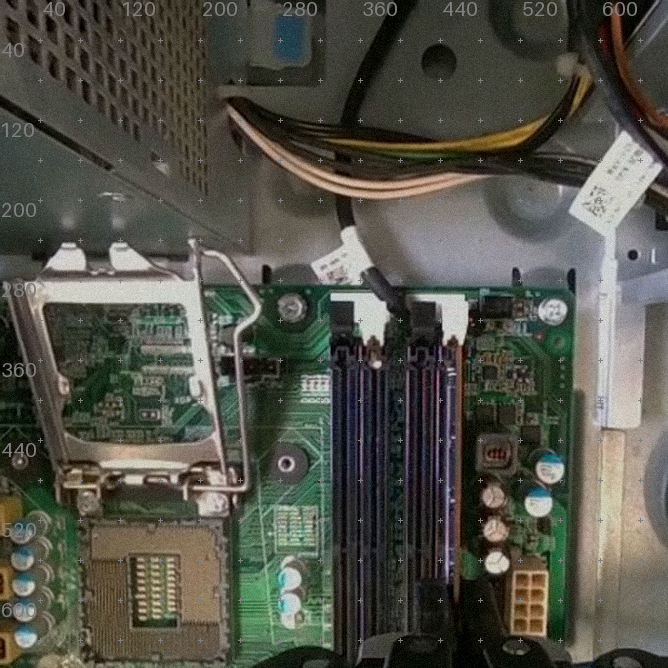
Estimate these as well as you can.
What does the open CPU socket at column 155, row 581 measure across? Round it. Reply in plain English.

I'd say 4 cm.

